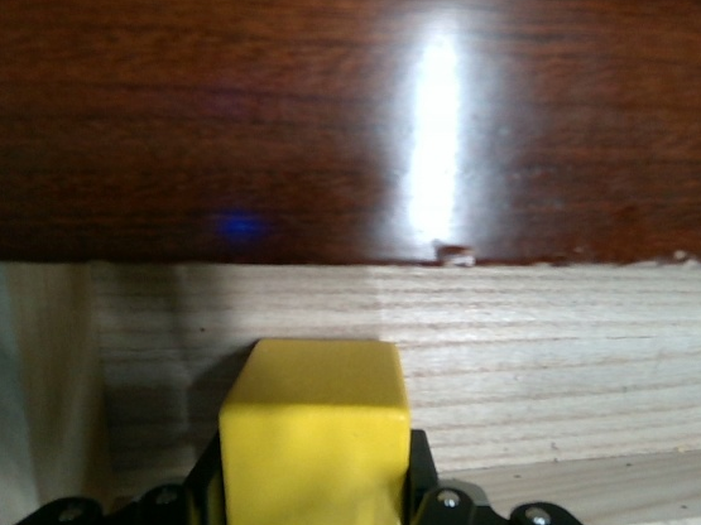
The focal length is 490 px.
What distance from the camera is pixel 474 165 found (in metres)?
0.084

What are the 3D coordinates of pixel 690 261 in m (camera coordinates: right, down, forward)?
(0.066, 0.000, 0.093)

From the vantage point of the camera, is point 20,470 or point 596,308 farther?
point 596,308

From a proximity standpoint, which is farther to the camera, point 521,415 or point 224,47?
point 521,415

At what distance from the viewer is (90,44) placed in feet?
0.238

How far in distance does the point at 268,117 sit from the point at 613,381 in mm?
185

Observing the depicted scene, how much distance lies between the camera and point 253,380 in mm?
139

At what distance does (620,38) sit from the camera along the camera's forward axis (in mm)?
84

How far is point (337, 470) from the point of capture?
128 millimetres

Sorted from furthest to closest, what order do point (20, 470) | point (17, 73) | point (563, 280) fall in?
point (563, 280), point (20, 470), point (17, 73)

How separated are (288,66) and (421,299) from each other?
4.54 inches

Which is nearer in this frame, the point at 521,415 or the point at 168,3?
the point at 168,3

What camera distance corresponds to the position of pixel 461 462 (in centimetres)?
19.3

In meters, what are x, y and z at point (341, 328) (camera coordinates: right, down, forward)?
(-0.003, 0.024, 0.175)

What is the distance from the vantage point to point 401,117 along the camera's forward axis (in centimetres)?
8.1

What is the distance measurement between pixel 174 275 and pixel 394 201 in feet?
0.343

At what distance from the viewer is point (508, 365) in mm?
188

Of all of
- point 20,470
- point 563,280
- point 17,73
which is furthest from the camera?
point 563,280

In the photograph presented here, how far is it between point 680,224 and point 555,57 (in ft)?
0.130

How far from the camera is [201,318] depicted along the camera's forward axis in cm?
16.7

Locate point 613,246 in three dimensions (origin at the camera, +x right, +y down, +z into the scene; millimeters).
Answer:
(48, -3, 89)

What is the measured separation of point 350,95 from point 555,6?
0.038m

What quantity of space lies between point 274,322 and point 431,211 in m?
0.100
